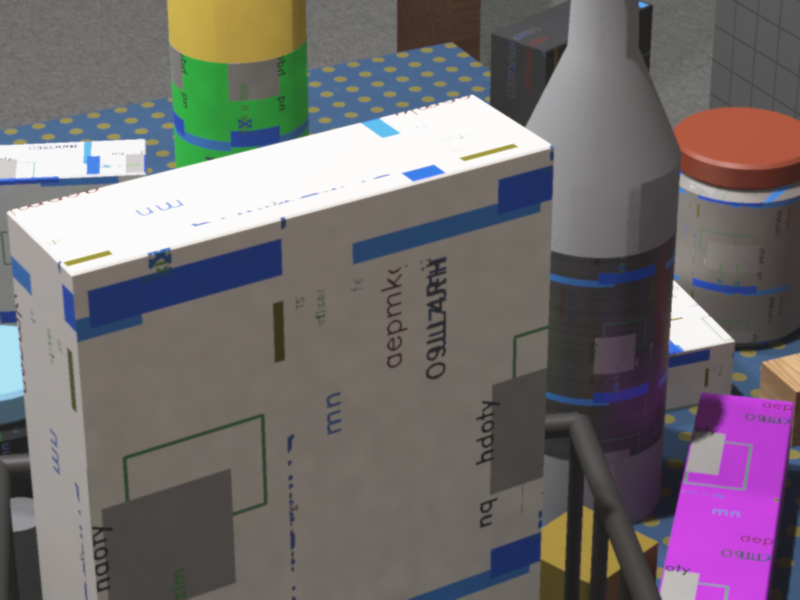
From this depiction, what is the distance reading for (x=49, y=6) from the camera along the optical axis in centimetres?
370.9

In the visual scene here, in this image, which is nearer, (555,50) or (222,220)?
(222,220)

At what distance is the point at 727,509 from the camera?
1.071m

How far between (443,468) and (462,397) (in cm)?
3.0

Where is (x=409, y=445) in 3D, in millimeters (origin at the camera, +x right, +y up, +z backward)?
(3, -53, -853)

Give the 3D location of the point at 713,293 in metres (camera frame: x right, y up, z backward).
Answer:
(0.171, 0.004, -1.265)

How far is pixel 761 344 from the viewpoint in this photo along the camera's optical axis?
50.59 inches

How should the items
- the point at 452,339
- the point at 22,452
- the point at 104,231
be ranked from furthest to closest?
1. the point at 22,452
2. the point at 452,339
3. the point at 104,231

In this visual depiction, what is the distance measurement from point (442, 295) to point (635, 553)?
130mm

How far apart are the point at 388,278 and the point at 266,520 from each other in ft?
0.323

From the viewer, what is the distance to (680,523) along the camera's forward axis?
3.482 feet

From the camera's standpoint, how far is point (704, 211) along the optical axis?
4.086 feet

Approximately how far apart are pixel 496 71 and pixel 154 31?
241.1 centimetres

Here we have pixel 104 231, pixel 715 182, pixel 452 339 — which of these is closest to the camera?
pixel 104 231

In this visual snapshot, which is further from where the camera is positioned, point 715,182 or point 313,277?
point 715,182

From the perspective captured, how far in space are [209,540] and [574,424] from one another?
7.83 inches

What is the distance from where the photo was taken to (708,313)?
127.2 centimetres

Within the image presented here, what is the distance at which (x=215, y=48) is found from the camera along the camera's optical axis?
1251 mm

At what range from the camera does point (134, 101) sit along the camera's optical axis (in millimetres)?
3380

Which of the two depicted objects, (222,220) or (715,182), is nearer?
(222,220)

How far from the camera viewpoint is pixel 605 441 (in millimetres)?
1102

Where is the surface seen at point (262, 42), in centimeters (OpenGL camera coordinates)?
(-7.4, 13.9, -125.1)

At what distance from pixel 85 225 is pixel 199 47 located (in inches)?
19.42
